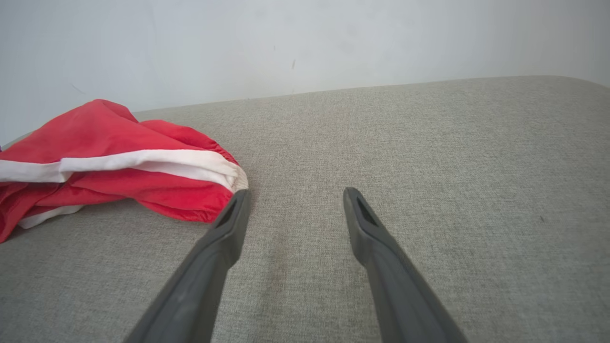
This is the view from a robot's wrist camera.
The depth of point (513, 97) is 9.6 in.
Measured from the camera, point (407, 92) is 11.0 in away.
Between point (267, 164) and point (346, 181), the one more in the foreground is point (346, 181).
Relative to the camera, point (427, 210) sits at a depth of 6.0 in.
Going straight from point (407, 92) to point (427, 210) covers 7.4 in.
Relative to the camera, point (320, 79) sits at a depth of 18.3 in.
